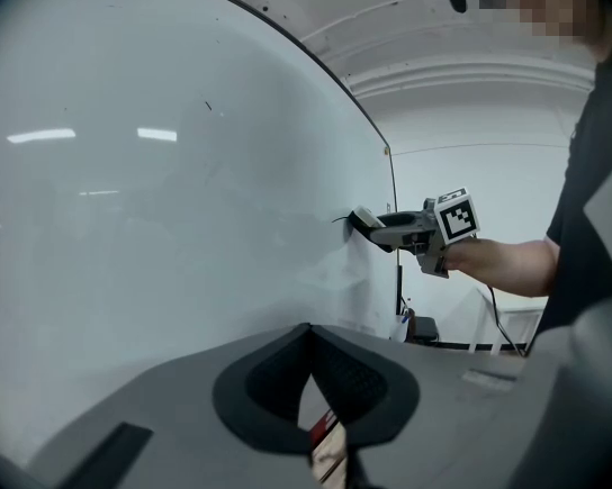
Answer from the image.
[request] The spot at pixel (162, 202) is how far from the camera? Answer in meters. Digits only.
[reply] 0.109
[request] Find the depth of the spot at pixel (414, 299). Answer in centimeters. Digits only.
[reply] 157.3
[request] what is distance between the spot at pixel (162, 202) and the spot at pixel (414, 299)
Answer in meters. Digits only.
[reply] 2.022
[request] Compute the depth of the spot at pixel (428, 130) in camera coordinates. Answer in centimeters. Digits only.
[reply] 141.0
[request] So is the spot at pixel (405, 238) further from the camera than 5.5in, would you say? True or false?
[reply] True
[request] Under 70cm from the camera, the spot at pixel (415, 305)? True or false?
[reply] False
